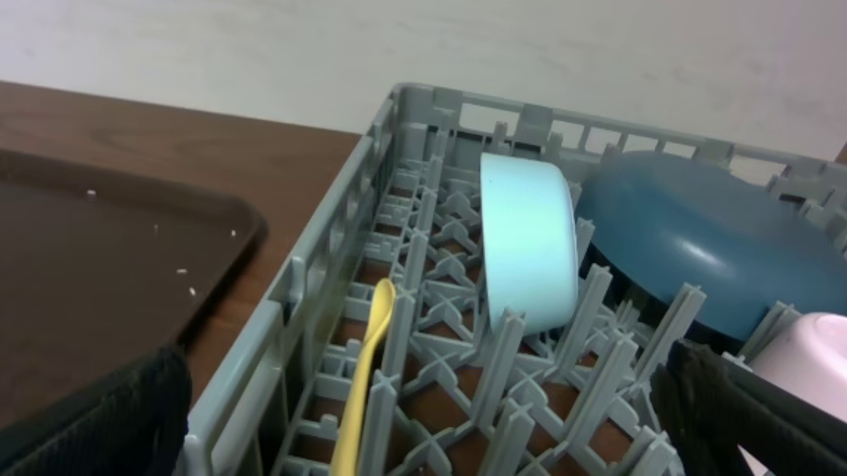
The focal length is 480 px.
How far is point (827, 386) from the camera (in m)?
0.209
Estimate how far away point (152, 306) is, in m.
0.318
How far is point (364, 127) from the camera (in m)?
0.614
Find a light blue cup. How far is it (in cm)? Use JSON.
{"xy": [531, 260], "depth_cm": 25.0}
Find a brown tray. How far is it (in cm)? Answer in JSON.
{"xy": [98, 252], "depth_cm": 35.5}
